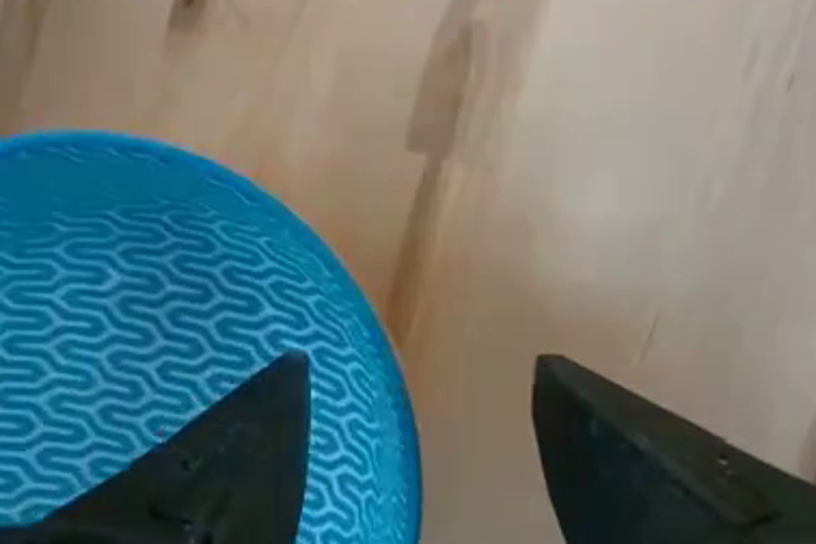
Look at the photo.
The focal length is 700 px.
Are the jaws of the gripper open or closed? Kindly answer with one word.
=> Open
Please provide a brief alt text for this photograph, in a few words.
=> Gripper over blue patterned dish on wood
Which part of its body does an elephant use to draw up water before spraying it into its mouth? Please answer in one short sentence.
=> An elephant uses its trunk to draw up water.
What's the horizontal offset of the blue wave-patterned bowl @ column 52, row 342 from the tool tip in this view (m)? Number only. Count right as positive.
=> -0.074
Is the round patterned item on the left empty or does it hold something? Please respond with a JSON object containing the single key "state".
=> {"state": "empty"}
